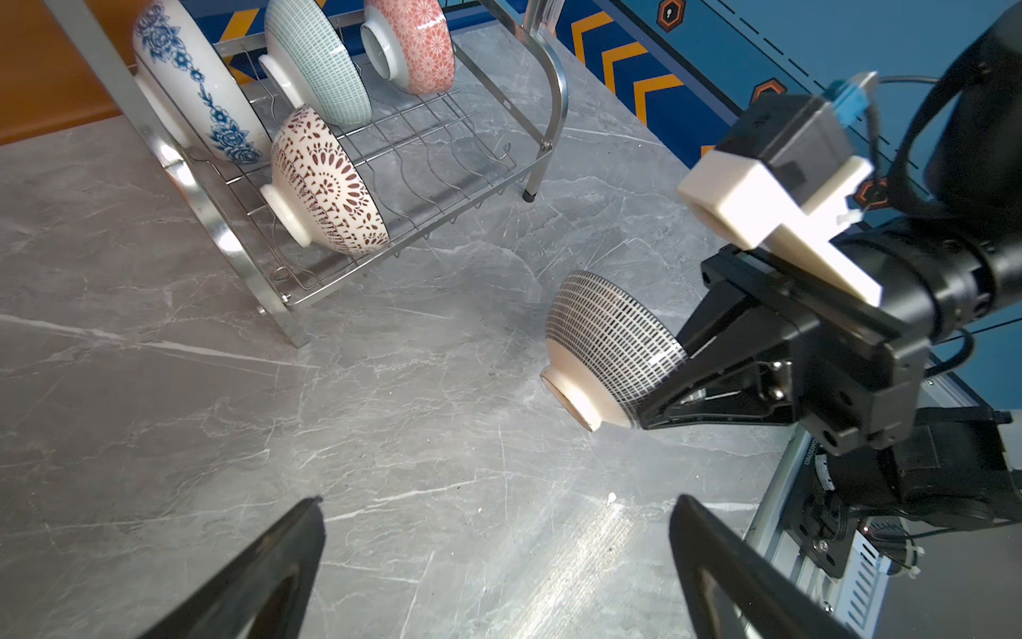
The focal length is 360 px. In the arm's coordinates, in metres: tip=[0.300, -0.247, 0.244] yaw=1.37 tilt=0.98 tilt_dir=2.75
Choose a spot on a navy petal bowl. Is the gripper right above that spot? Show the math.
Navy petal bowl: at (198, 85)
Where the gripper would land: (424, 516)
Gap right in the picture ≈ -0.189 m
Gap up in the picture ≈ 0.248 m
Picture right, in the arm's axes = (cos(yaw), sin(yaw)) = (cos(1.37), sin(1.37)) = (0.199, 0.980)
Picture up, in the arm's axes = (-sin(yaw), cos(yaw)) = (-0.980, 0.199)
Move = gap right × picture right + gap up × picture up = -0.189 × (0.199, 0.980) + 0.248 × (-0.980, 0.199) = (-0.281, -0.136) m
New position = tip + move = (0.300, -0.247) + (-0.281, -0.136) = (0.019, -0.383) m
Length of the move = √((-0.281)² + (-0.136)²) = 0.312 m
Lined up (within 0.02 m)? 0.312 ≥ 0.02, so no
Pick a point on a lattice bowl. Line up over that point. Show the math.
Lattice bowl: at (611, 342)
Where the gripper would land: (424, 516)
Gap right in the picture ≈ 0.078 m
Gap up in the picture ≈ 0.079 m
Picture right, in the arm's axes = (cos(yaw), sin(yaw)) = (cos(1.37), sin(1.37)) = (0.199, 0.980)
Picture up, in the arm's axes = (-sin(yaw), cos(yaw)) = (-0.980, 0.199)
Move = gap right × picture right + gap up × picture up = 0.078 × (0.199, 0.980) + 0.079 × (-0.980, 0.199) = (-0.062, 0.092) m
New position = tip + move = (0.300, -0.247) + (-0.062, 0.092) = (0.238, -0.155) m
Length of the move = √((-0.062)² + 0.092²) = 0.111 m
Lined up before the move (within 0.02 m)? 0.111 ≥ 0.02, so no
